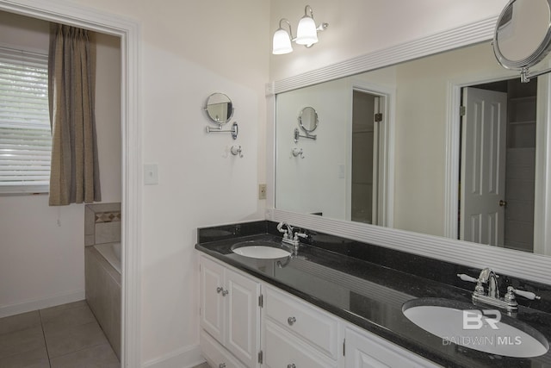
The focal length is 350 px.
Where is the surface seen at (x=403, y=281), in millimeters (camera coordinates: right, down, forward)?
(561, 427, 1534)

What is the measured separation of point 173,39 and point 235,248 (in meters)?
1.32

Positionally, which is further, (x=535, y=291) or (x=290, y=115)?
(x=290, y=115)

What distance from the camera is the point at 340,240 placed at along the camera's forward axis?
6.60 ft

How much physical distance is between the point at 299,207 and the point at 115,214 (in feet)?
6.65

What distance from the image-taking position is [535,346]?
41.6 inches

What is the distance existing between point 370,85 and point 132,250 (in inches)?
63.4

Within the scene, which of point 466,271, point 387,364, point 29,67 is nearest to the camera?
point 387,364

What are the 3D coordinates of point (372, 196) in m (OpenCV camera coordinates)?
(0.52, 0.07, 1.89)

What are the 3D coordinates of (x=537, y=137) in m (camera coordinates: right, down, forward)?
(0.97, -0.17, 1.30)

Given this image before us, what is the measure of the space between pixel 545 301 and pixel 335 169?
47.2 inches

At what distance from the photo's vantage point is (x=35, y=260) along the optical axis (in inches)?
120

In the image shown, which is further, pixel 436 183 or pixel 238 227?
pixel 238 227

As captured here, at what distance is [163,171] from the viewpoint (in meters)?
2.09

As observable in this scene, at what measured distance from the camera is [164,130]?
81.8 inches

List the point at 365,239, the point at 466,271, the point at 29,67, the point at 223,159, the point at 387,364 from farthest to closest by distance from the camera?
1. the point at 29,67
2. the point at 223,159
3. the point at 365,239
4. the point at 466,271
5. the point at 387,364

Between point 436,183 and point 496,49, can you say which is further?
point 436,183

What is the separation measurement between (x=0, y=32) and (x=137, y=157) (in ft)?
6.55

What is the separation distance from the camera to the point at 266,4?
2.49 metres

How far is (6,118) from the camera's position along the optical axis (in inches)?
114

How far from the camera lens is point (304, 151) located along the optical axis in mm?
2348

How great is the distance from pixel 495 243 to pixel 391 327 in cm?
62

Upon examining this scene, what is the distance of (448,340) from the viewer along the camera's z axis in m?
1.01
